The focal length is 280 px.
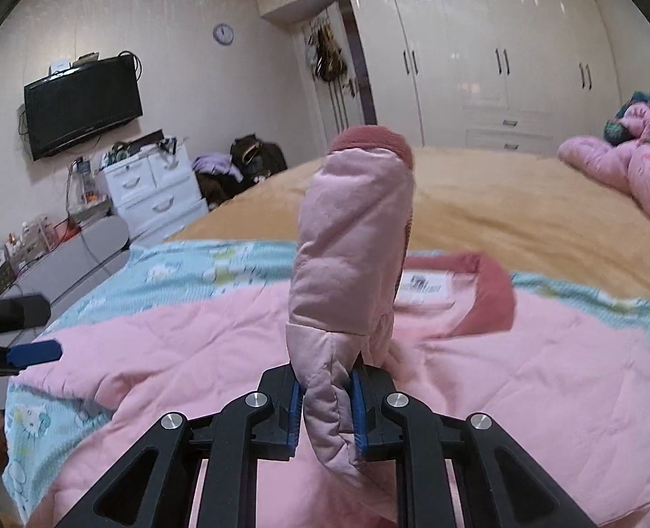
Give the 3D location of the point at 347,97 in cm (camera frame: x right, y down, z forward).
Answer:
(23.5, -174.9, 250.8)

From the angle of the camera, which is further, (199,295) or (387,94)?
(387,94)

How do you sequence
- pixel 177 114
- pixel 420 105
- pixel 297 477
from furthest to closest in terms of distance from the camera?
pixel 420 105 > pixel 177 114 > pixel 297 477

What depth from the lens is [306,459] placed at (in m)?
0.165

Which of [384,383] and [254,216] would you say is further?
[254,216]

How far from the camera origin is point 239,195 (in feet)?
3.290

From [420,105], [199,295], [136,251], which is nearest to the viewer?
[199,295]

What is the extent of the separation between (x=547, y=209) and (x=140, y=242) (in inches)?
66.71

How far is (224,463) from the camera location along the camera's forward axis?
0.048 meters

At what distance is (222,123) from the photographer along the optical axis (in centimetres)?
201.2

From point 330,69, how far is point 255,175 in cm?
153.7

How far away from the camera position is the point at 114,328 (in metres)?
0.323

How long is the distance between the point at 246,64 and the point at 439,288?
2800mm

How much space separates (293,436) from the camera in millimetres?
64

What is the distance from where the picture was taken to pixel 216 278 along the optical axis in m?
0.449

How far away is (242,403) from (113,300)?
1.888 feet

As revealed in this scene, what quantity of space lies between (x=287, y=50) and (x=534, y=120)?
2.712 meters

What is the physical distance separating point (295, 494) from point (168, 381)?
0.579ft

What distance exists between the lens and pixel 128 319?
0.344m

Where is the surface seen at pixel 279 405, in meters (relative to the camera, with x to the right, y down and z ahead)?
(-0.014, 0.043, 0.075)

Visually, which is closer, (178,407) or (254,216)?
(178,407)

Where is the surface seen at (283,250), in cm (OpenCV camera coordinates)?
(-7.4, -2.4, 48.5)

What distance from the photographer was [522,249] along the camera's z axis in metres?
0.368
